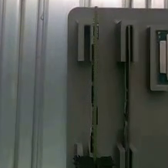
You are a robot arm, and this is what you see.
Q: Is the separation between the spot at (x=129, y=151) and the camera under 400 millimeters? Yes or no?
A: Yes.
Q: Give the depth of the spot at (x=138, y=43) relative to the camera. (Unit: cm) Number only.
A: 25.6
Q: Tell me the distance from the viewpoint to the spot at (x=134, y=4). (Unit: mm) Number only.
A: 283
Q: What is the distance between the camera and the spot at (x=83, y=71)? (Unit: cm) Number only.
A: 27.9
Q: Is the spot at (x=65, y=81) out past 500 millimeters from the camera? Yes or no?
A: No.
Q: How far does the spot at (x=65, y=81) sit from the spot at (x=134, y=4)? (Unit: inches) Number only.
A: 3.9
